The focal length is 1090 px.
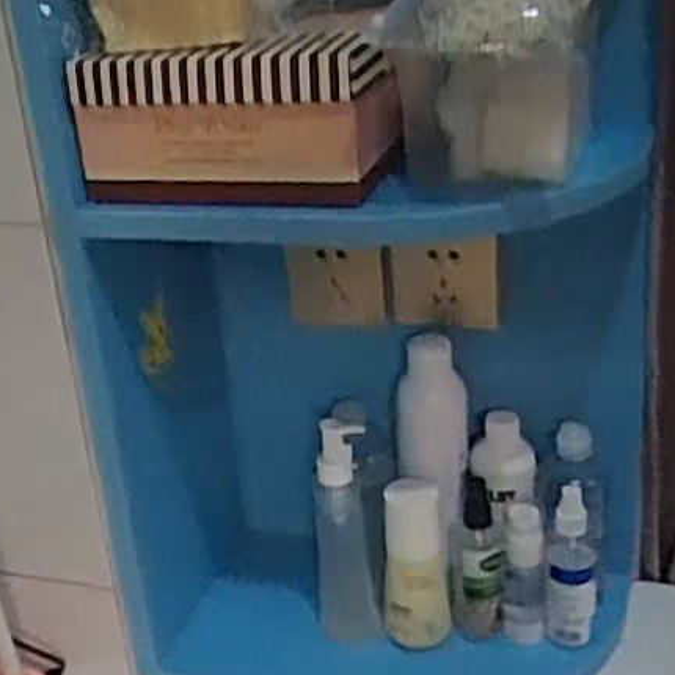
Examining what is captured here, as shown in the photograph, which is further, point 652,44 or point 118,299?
point 118,299

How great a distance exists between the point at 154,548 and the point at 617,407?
1.252 ft

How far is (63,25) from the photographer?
663 millimetres

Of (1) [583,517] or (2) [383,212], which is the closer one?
(2) [383,212]

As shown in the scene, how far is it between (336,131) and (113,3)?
6.40 inches

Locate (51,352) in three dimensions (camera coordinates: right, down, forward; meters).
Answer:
(-0.211, 0.011, 0.794)

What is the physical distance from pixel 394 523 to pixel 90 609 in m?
0.258

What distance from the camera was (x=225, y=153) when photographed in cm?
67.7

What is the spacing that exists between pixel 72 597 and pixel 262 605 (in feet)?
0.511

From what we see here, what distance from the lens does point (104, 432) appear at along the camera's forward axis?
835mm

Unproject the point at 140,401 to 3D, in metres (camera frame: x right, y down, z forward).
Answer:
(-0.153, 0.049, 0.840)

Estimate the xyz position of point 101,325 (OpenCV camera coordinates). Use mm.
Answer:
(-173, -9, 795)

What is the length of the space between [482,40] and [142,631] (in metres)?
0.543

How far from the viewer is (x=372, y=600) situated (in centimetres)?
89.6

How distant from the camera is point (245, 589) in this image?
35.64 inches

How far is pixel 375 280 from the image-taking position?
2.916ft

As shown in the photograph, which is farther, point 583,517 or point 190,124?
point 583,517

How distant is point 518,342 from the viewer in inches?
33.28

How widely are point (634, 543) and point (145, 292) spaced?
0.464 meters

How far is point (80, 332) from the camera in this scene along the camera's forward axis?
79.0cm

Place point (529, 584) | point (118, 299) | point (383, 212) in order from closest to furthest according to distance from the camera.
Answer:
point (383, 212) < point (118, 299) < point (529, 584)

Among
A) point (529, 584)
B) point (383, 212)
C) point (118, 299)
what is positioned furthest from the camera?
point (529, 584)

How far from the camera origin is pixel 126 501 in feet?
2.814
